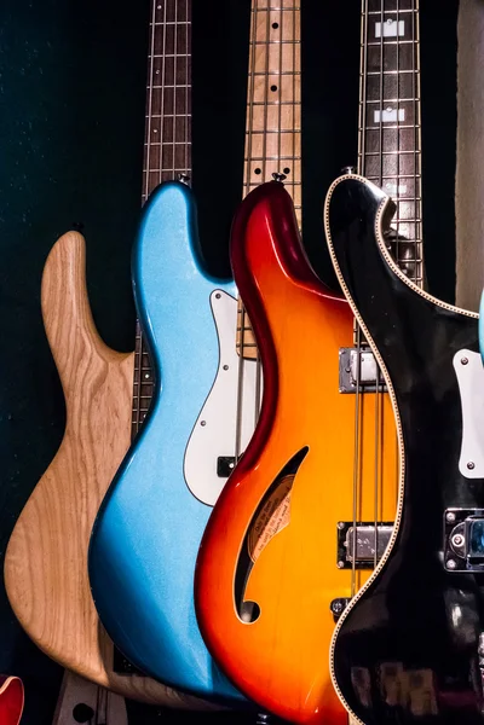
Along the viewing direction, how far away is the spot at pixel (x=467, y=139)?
185.5 cm
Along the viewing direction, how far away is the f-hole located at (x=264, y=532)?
151.8 cm
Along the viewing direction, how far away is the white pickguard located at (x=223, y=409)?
164.8 cm
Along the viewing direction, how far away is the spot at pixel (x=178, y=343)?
166.8 cm
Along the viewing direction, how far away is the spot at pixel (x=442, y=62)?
190.5 cm
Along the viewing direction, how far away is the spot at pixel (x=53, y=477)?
174.1 cm
